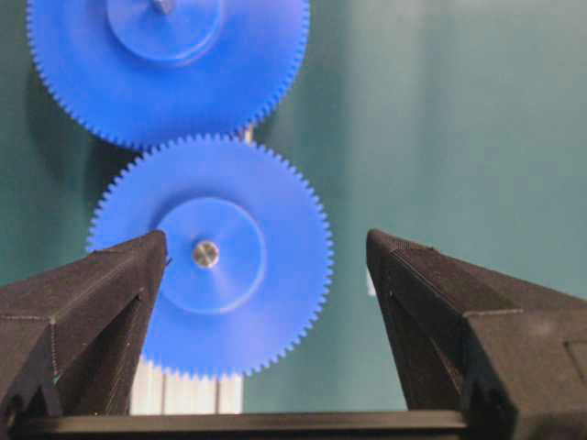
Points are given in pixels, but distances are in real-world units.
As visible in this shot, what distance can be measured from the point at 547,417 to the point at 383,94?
29.8 centimetres

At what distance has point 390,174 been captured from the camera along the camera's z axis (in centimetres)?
35.8

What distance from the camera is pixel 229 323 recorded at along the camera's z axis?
0.283 meters

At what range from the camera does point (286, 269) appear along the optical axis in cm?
28.6

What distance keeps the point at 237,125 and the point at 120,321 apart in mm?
190

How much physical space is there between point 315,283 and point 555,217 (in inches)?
6.67

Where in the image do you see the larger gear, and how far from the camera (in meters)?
[83,82], 0.310 meters

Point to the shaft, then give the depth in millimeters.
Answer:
(206, 254), 273 millimeters

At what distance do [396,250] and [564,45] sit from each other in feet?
0.975

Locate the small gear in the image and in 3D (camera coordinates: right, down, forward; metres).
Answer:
(243,324), at (-0.019, 0.053, 0.283)

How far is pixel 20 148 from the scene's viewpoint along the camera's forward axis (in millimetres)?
357

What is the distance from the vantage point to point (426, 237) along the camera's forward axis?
0.355 meters

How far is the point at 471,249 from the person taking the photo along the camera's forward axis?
354 millimetres

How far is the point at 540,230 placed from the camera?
356 mm

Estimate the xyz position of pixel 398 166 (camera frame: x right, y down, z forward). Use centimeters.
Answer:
(7.1, -3.1, 35.8)

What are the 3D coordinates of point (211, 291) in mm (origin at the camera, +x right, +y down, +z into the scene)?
(-34, 36, 277)

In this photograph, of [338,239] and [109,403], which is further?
[338,239]

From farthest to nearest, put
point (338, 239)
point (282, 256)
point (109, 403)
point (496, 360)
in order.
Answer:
point (338, 239), point (282, 256), point (109, 403), point (496, 360)

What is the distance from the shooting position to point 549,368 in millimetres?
89

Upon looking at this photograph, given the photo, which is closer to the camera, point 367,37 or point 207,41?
point 207,41
